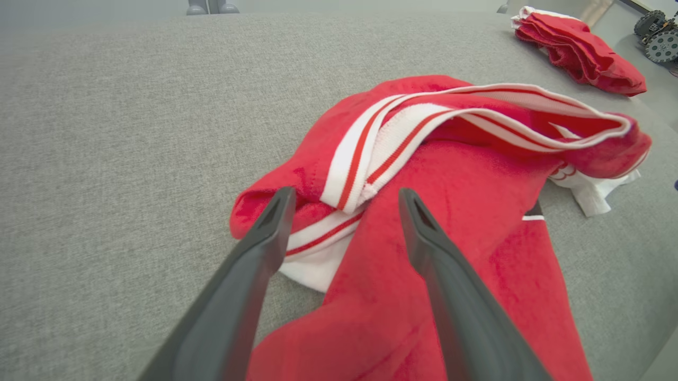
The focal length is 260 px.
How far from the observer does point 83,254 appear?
4.98 inches

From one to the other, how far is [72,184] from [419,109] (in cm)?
20.2

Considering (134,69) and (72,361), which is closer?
(72,361)

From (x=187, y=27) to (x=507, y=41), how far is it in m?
0.424

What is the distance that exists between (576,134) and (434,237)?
13.1 cm

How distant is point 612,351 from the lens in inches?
6.44

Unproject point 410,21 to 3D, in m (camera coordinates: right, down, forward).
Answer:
(0.100, -0.223, 0.351)

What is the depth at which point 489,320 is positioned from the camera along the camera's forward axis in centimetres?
5.7

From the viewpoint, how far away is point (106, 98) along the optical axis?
18.2 centimetres

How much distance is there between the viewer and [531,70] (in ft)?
1.073

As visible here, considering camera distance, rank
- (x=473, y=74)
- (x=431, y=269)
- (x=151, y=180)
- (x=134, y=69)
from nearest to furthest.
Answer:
(x=431, y=269), (x=151, y=180), (x=134, y=69), (x=473, y=74)

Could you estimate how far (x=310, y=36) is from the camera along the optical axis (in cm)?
27.6

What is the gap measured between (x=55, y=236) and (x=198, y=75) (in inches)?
5.80

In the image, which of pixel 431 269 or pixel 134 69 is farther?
pixel 134 69

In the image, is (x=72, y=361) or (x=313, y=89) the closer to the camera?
(x=72, y=361)

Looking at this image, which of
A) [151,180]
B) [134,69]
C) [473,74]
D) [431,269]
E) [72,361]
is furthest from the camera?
[473,74]

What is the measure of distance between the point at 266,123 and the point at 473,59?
0.271 m

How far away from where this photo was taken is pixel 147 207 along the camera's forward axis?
0.475 ft

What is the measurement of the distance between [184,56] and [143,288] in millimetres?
195

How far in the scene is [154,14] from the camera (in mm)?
498

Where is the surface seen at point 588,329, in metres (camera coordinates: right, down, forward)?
(0.170, 0.101, 0.164)

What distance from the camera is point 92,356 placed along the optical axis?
10.7 cm

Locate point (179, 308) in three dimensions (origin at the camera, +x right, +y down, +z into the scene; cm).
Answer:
(-7.7, 6.2, 12.3)
